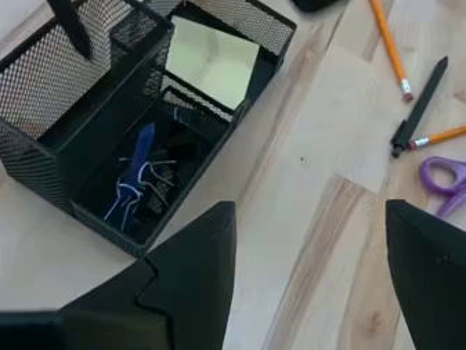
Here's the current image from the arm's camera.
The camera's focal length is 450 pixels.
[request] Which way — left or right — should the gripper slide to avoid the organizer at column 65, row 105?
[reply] Right.
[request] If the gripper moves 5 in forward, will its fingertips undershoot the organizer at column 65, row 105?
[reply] Yes.
